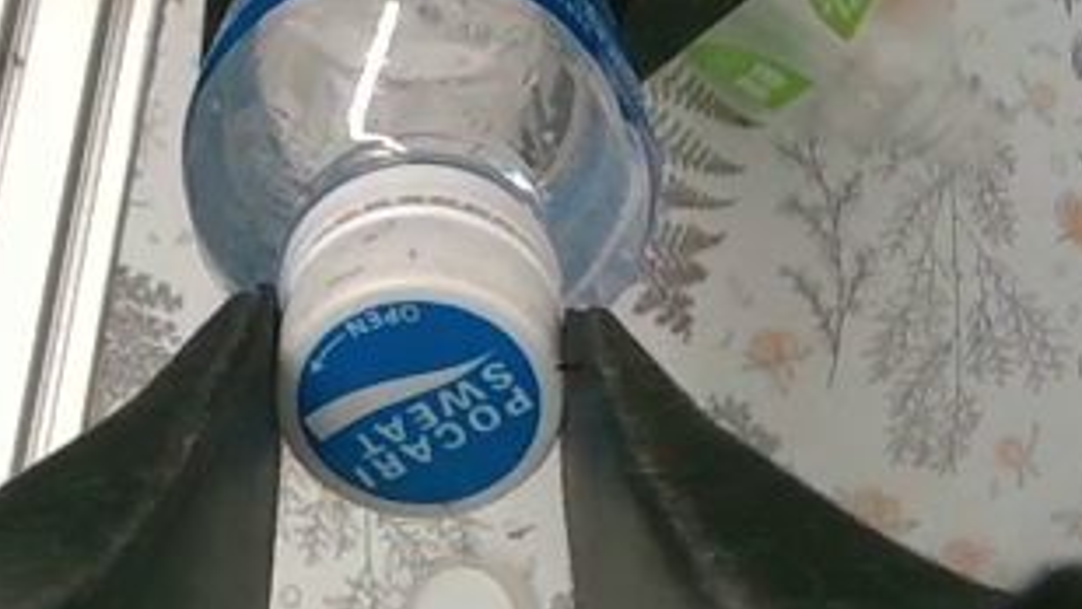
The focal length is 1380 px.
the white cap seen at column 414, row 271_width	27 mm
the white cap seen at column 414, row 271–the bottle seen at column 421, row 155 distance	21 mm
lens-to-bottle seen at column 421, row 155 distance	151 mm
